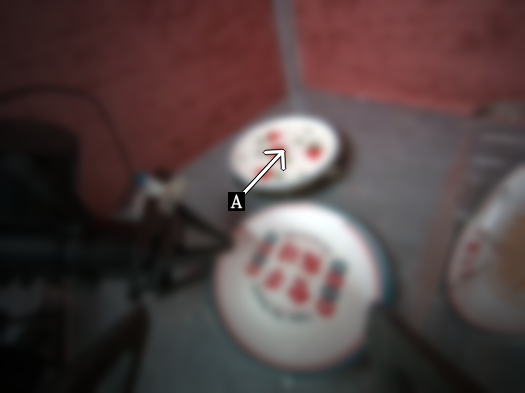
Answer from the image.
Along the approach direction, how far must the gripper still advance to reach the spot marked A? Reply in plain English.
Depth-wise, along the approach, the spot marked A lies in front of the fingers by 14.2 in.

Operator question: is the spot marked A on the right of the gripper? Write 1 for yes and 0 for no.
1

